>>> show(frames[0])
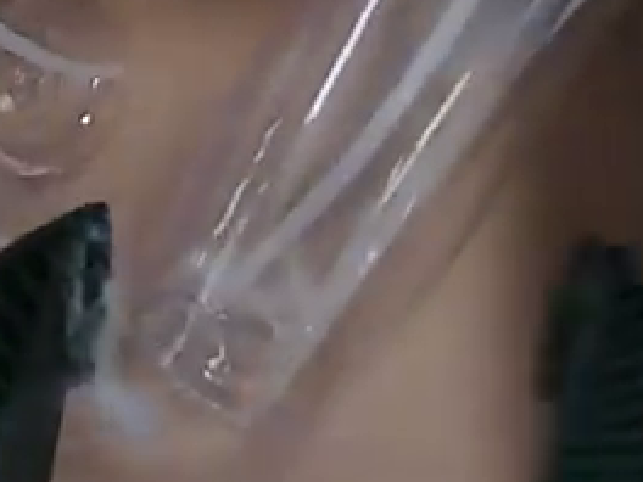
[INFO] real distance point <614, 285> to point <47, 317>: 0.06 m
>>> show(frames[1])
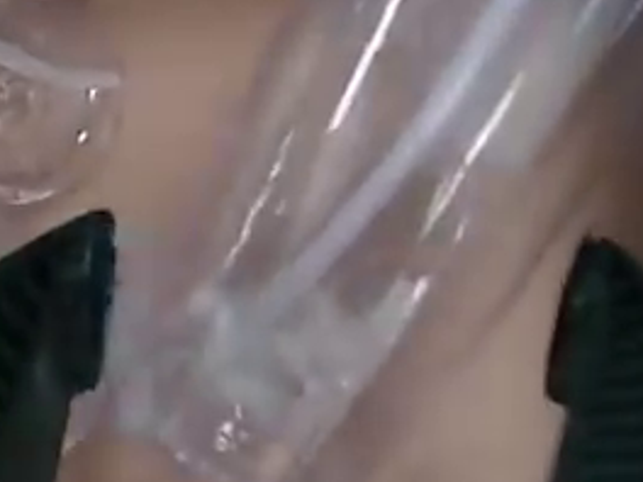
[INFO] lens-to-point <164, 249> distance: 0.20 m
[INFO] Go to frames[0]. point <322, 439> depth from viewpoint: 0.22 m
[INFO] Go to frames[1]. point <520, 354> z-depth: 0.19 m
